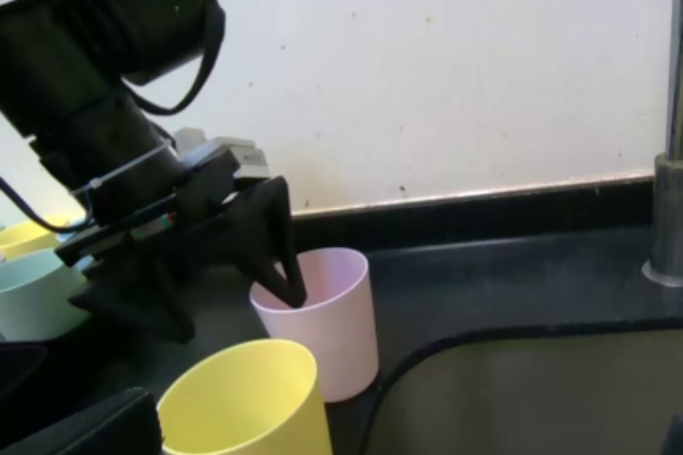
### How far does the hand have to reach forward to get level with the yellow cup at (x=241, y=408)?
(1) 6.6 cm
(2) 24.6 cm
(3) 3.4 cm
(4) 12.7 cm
(4) 12.7 cm

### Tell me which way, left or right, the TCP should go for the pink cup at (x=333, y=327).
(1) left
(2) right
(1) left

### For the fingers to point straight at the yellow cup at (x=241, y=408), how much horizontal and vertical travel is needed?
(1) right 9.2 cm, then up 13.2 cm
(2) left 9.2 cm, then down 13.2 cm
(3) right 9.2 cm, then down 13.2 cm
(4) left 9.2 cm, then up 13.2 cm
(2) left 9.2 cm, then down 13.2 cm

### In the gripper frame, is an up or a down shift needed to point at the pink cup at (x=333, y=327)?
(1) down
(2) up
(1) down

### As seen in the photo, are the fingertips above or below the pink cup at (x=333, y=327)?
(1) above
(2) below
(2) below

